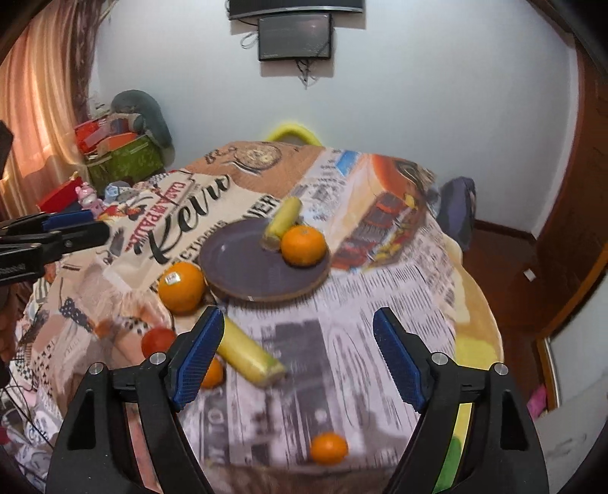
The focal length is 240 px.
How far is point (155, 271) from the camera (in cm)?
33.1
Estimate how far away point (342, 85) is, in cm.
103.7
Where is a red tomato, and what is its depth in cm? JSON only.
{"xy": [159, 338], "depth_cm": 20.0}
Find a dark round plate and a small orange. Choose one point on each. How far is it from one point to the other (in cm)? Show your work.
Dark round plate: at (235, 265), depth ≈ 33.8 cm
Small orange: at (303, 244), depth ≈ 32.4 cm
Difference in the image plane ≈ 10.3 cm
Depth difference = 33.8 - 32.4 = 1.4 cm
Distance = sqrt(difference in the image plane^2 + depth difference^2) = sqrt(10.3^2 + 1.4^2) = 10.4 cm
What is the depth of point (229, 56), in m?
0.99
